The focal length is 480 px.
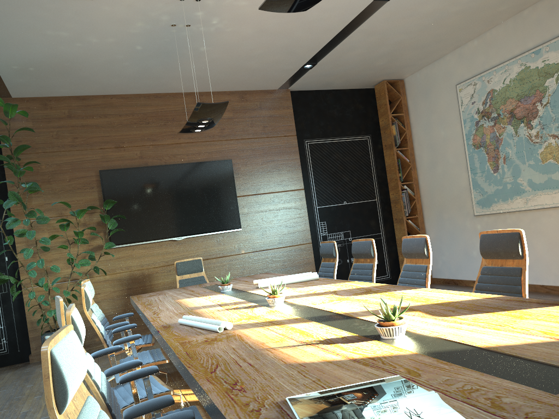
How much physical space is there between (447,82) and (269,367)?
23.0 feet

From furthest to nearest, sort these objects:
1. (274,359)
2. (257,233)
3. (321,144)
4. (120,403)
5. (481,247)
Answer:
1. (321,144)
2. (257,233)
3. (481,247)
4. (120,403)
5. (274,359)

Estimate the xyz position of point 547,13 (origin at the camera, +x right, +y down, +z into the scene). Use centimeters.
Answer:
(331, -269, 596)

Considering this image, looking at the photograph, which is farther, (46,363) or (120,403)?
(120,403)

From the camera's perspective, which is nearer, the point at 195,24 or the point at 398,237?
the point at 195,24

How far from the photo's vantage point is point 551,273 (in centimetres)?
641

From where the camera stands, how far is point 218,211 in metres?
7.70

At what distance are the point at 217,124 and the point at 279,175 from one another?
1.32 metres

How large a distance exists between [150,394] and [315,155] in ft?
21.0

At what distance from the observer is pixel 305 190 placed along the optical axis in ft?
27.7

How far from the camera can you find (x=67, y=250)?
696cm

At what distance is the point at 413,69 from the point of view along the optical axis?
8.20 m

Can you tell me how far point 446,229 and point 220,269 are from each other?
152 inches

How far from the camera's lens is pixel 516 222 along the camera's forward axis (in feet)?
22.4

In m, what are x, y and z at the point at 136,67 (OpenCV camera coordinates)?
(-1.88, -2.15, 6.35)

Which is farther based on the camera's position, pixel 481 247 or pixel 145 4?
pixel 145 4

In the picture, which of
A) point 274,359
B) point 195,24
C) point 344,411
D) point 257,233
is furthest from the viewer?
point 257,233

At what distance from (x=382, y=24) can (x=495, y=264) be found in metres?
3.87

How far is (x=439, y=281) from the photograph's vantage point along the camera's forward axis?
8503mm

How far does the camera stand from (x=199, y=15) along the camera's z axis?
202 inches

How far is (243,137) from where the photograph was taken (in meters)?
7.98

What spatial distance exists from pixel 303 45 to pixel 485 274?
417 cm

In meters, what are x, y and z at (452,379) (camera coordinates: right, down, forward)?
(0.54, 0.47, 1.52)
